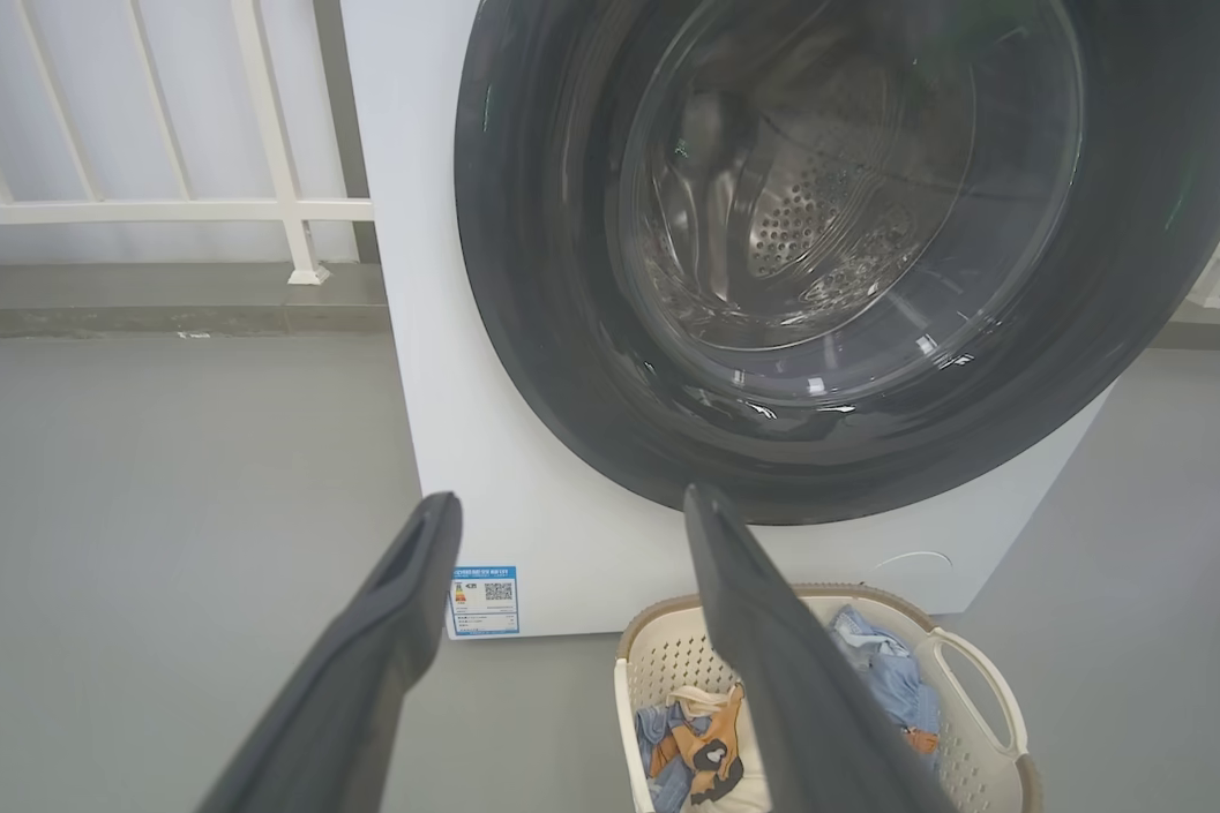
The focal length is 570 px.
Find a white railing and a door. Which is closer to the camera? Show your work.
White railing: at (277, 208), depth ≈ 79.5 cm
Door: at (543, 347), depth ≈ 33.0 cm
Compare the depths: 33.0 < 79.5
Closer to the camera: door
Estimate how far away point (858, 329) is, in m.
0.416
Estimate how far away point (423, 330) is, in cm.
34.3
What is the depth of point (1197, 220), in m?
0.296
